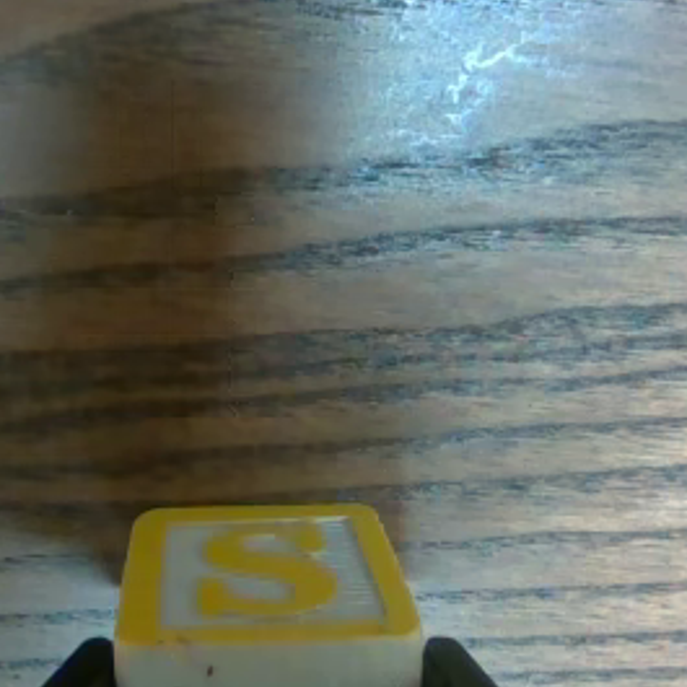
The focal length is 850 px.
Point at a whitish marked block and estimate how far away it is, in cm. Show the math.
Position in the image: (268, 628)
Edge pixels: (117, 679), (418, 679)
Size in pixels = 418 - 117 = 301 px
Physical size ≈ 2.8 cm
Distance = focal length · physical size / size in pixels = 850 · 2.8 / 301 = 7.9 cm
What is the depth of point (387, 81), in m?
0.092
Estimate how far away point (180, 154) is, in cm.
9.4
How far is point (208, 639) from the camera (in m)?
0.079
